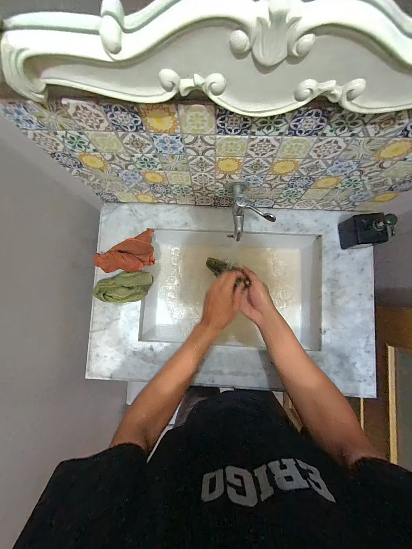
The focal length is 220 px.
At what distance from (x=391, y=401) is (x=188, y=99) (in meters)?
0.779

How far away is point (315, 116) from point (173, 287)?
537mm

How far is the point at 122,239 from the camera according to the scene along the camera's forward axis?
56.0 centimetres

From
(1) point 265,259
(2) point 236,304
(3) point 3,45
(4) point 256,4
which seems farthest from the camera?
(1) point 265,259

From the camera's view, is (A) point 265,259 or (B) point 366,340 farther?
(A) point 265,259

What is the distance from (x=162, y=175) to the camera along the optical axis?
0.435m

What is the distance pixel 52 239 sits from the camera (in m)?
0.512

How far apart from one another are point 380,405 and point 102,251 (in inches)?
32.78

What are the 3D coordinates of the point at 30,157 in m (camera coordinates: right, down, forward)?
(-0.352, -0.235, 0.433)

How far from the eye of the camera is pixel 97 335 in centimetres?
54.3

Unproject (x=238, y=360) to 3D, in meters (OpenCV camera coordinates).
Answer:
(0.080, 0.211, 0.526)

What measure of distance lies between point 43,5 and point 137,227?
549mm

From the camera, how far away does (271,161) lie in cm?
36.3

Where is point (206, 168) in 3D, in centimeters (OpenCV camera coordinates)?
(0.0, -19.7, 40.0)

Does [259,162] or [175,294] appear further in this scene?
[175,294]

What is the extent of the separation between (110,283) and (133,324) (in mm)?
115

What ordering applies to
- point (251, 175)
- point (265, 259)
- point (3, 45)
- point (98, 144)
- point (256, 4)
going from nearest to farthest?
1. point (256, 4)
2. point (3, 45)
3. point (98, 144)
4. point (251, 175)
5. point (265, 259)

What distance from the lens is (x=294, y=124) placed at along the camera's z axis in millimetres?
284

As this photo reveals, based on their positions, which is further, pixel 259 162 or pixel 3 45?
pixel 259 162

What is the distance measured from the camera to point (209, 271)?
2.236ft

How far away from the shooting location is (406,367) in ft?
1.737

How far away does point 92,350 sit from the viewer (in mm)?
543

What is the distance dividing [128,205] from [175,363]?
16.30 inches
